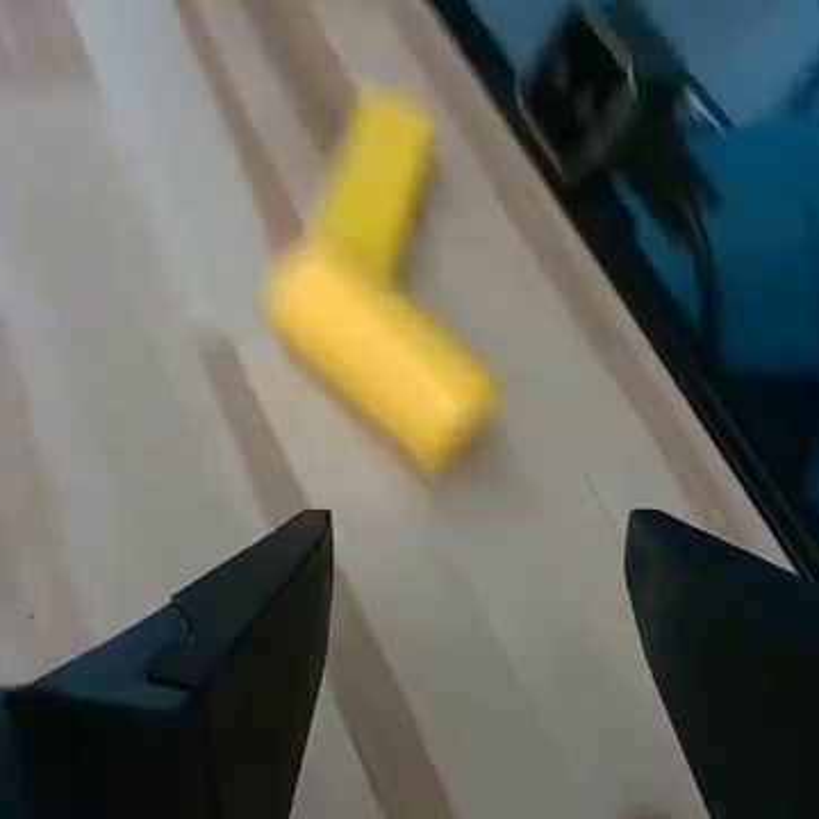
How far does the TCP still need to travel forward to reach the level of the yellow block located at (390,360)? 0.076 meters
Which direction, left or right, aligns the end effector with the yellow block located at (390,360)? left
